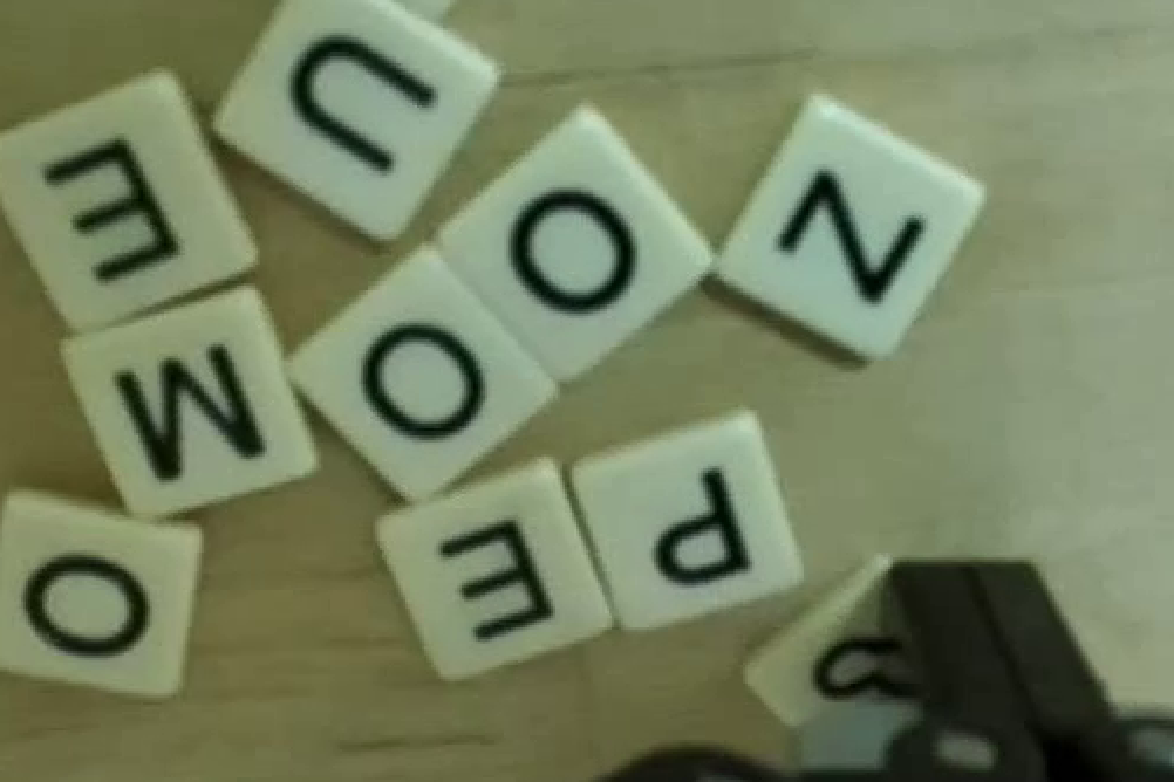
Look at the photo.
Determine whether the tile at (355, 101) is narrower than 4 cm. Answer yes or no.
Yes.
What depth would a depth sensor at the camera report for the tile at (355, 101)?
14.9 cm.
